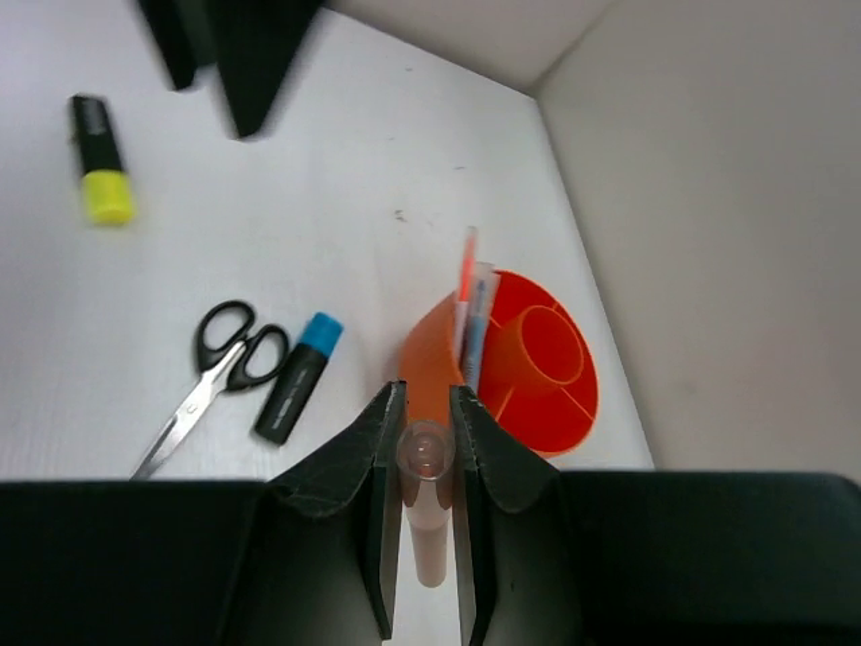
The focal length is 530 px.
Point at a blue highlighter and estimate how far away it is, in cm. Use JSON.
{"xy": [297, 380], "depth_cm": 37.7}
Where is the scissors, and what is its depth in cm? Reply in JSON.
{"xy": [222, 366], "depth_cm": 36.2}
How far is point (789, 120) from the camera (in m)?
0.51
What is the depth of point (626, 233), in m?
0.65
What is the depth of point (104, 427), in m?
0.31
